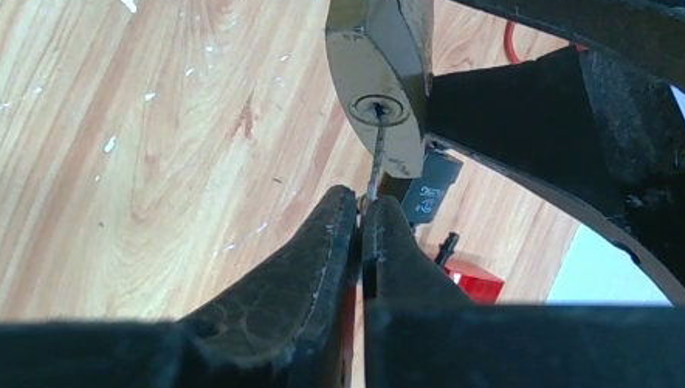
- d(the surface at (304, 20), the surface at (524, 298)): 17.9 inches.
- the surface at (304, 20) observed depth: 13.3 inches.
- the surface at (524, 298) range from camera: 27.2 inches.
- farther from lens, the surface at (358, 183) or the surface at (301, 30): The surface at (358, 183).
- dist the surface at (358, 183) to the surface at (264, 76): 4.5 inches.
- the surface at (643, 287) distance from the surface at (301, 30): 20.5 inches.
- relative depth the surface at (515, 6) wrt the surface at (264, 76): -8.5 inches.
